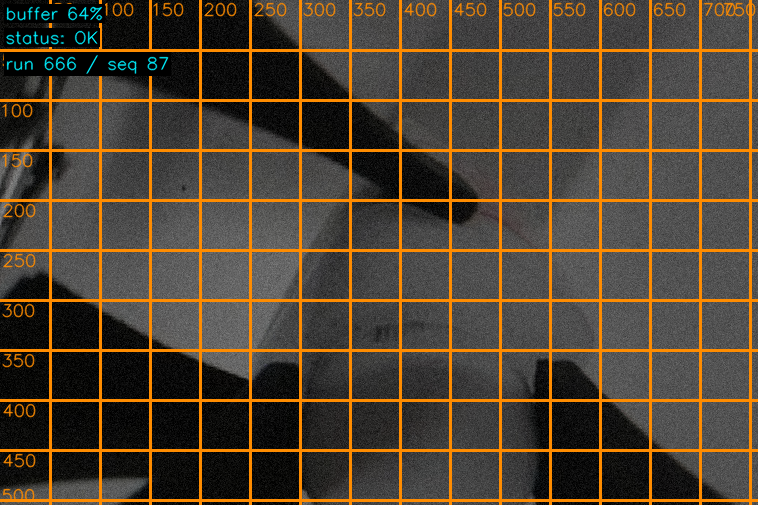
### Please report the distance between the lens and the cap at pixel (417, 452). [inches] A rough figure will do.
4 inches

